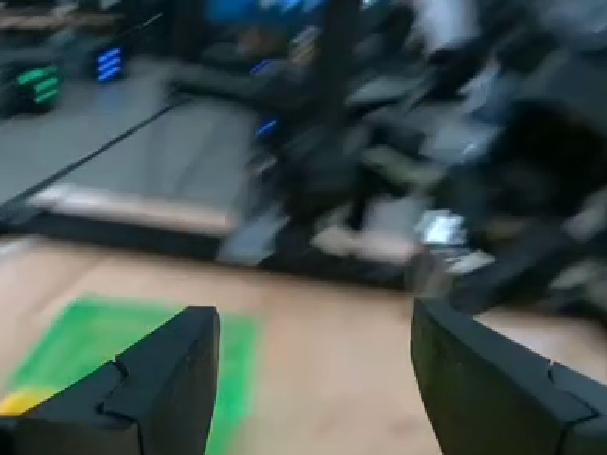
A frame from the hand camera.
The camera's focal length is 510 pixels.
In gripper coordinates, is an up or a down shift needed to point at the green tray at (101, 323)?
down

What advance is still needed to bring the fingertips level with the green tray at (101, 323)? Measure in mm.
264

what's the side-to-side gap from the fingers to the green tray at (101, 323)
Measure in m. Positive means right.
-0.147

